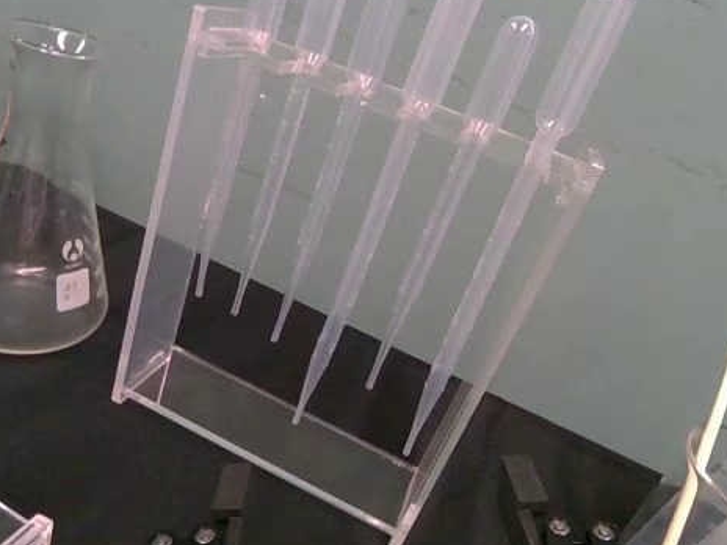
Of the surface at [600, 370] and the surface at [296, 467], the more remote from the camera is the surface at [600, 370].
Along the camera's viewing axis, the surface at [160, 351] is 32.0 centimetres out.
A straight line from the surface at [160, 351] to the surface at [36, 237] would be 8.3 centimetres long.
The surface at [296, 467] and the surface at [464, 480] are 9.6 centimetres apart.
